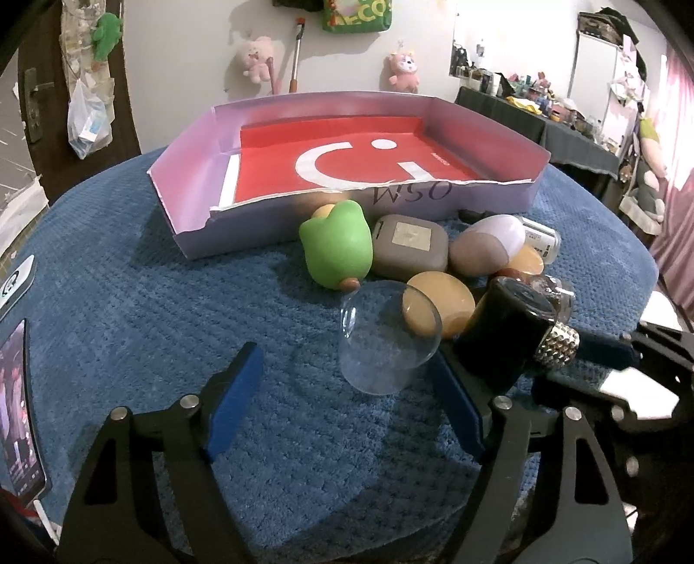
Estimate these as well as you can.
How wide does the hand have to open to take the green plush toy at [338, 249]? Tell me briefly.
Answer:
Side to side, the width of the green plush toy at [338, 249] is about 3.5 cm.
